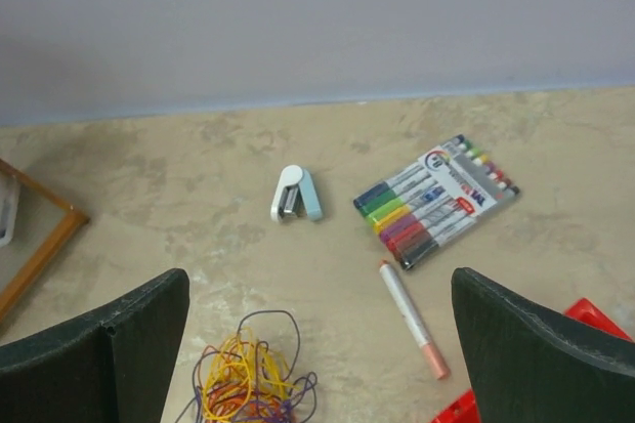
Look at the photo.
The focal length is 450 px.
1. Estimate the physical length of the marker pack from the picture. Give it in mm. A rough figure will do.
It's about 142 mm long.
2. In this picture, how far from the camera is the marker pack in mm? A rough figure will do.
457 mm, roughly.
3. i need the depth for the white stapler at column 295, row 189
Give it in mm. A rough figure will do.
493 mm or so.
